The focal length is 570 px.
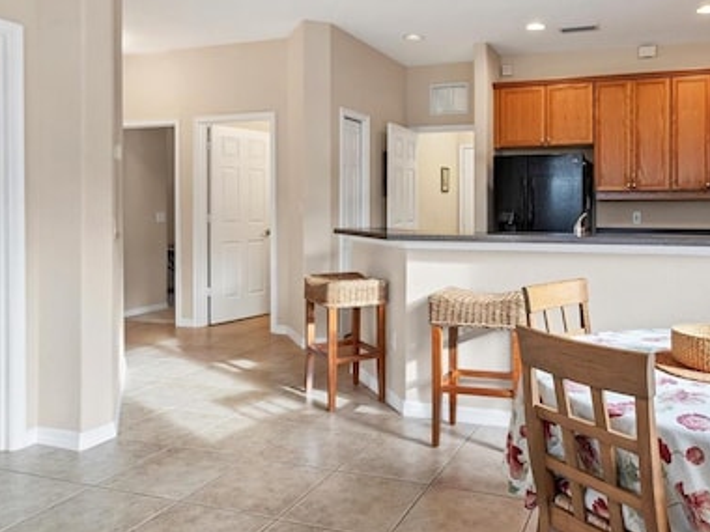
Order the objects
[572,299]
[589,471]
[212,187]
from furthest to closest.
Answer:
[212,187] → [572,299] → [589,471]

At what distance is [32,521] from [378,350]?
1839 millimetres

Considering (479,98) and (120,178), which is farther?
(479,98)

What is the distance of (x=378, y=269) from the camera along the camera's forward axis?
12.4 ft

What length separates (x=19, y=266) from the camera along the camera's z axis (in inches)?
125

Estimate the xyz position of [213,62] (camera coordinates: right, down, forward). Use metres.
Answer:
(-1.33, -1.99, 5.63)

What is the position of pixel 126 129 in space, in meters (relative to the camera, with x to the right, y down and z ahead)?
(-2.35, -1.46, 6.32)

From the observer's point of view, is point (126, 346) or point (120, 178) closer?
point (120, 178)

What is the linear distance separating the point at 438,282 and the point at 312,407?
113cm

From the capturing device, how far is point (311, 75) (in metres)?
4.83

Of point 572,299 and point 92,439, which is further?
point 92,439

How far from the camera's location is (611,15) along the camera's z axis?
165 inches

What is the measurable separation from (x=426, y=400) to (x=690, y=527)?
226 cm

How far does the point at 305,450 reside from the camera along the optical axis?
9.99 feet

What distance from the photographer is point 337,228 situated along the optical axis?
15.8ft

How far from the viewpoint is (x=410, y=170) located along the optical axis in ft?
19.8

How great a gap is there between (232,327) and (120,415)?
237cm

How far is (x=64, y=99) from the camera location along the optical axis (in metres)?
3.08

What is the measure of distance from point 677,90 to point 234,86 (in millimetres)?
4168

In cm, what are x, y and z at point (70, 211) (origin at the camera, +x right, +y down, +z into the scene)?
(-142, -29, 314)

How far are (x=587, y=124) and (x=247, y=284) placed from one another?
395 centimetres

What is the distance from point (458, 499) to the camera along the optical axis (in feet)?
8.03

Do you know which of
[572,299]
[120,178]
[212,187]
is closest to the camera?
[572,299]
